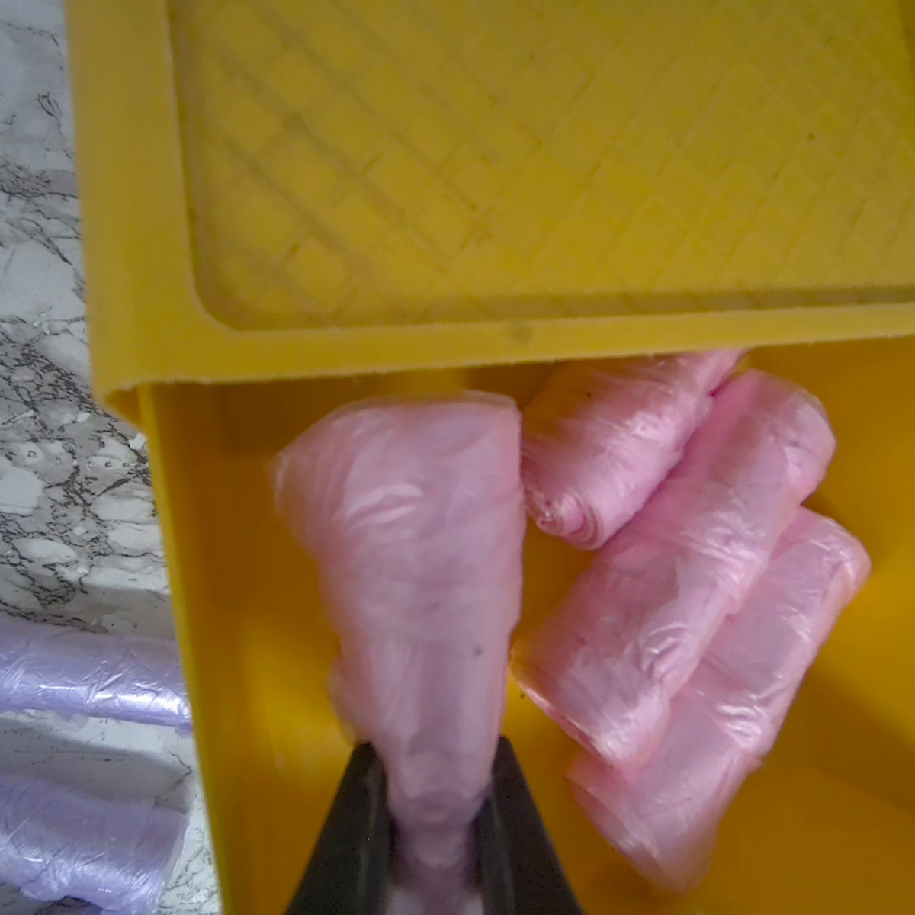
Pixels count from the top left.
what correction lines the end effector up with the pink roll at pixel <412, 554>? horizontal and vertical
Use centimetres. A rough figure will do. Answer: 0 cm to the left; 4 cm up
How far away is the drawer at pixel <912, 634> from the hand's fingertips in centimetres? A rough figure will do. Answer: 14 cm
